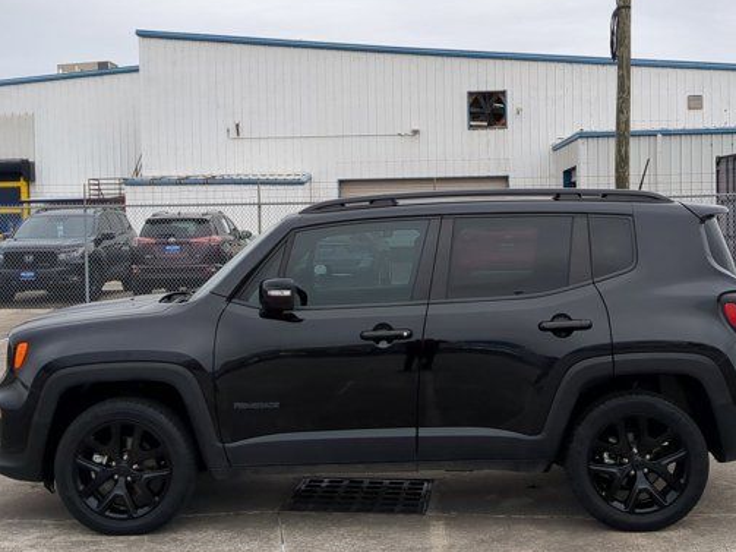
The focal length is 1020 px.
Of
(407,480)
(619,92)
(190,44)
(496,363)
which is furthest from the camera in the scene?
(190,44)

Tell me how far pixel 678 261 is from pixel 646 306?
0.32 m

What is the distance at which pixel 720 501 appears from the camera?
598cm

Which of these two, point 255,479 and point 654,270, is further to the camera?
point 255,479

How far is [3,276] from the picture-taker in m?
17.7

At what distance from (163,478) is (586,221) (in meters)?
2.68

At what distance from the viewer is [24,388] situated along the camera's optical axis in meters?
5.50

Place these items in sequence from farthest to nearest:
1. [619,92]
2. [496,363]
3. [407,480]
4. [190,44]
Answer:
[190,44] > [619,92] > [407,480] > [496,363]

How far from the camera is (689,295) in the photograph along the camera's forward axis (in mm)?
5384

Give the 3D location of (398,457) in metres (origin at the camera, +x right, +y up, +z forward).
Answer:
(0.16, -0.95, 5.36)

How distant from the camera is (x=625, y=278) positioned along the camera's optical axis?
545 centimetres

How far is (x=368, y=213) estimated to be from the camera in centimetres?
562

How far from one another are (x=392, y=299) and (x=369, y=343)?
28 cm

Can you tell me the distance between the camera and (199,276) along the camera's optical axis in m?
17.2

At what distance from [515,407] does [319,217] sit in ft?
4.87

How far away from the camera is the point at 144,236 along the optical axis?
17167 millimetres

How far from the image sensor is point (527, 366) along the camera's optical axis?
17.5ft

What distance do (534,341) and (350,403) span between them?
1.02 metres

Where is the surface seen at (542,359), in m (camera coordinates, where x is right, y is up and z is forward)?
(0.91, -0.44, 5.31)

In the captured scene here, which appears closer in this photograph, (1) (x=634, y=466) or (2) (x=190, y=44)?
(1) (x=634, y=466)

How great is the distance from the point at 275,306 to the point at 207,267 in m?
12.2

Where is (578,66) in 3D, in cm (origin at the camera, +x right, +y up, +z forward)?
(625, 620, 3003)

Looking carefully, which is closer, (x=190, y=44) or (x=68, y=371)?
(x=68, y=371)
